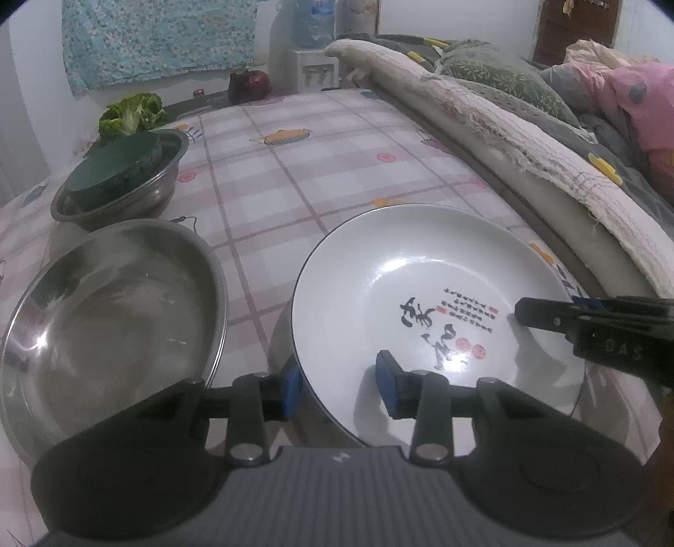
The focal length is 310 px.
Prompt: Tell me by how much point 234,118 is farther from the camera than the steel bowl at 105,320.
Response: 23.2 centimetres.

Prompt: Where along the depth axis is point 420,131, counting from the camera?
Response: 39.9 centimetres.

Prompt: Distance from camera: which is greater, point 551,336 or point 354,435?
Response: Point 551,336.

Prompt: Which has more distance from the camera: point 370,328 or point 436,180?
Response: Point 436,180.

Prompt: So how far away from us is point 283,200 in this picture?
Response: 27.7 centimetres.

